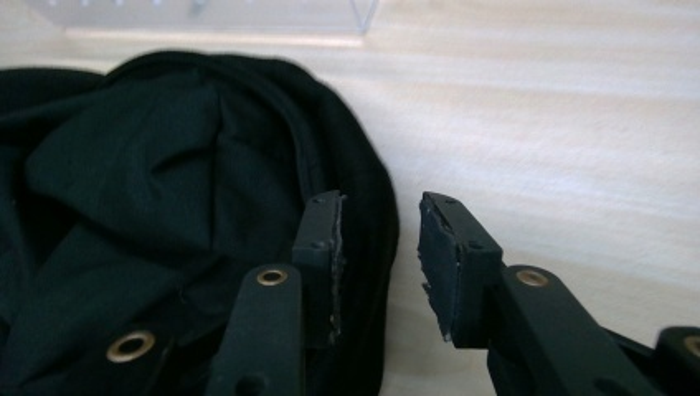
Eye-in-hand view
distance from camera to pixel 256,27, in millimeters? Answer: 246 mm.
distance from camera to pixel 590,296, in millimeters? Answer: 138 mm.
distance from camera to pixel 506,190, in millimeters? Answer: 161 mm.
